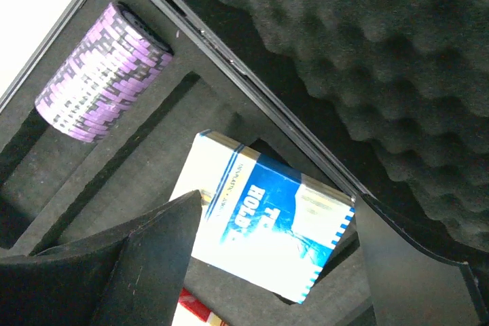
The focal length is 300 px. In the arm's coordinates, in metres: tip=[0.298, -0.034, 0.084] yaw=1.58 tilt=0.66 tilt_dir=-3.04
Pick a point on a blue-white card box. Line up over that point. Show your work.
Blue-white card box: pixel (266, 224)
Going straight down, the gripper lands at: (276, 197)
Error right in the picture ≈ -0.005 m
Error up in the picture ≈ -0.015 m
Picture right, in the arm's axes = (cos(yaw), sin(yaw)) = (cos(1.58), sin(1.58)) = (-0.009, 1.000)
Picture up, in the arm's axes = (-sin(yaw), cos(yaw)) = (-1.000, -0.009)
Move = error right × picture right + error up × picture up = -0.005 × (-0.009, 1.000) + (-0.015) × (-1.000, -0.009) = (0.015, -0.005) m
Target = tip + move = (0.298, -0.034) + (0.015, -0.005) = (0.313, -0.039) m
Distance to move = √(0.015² + (-0.005)²) = 0.016 m
Lined up before moving (within 0.02 m)? 0.016 < 0.02, so yes
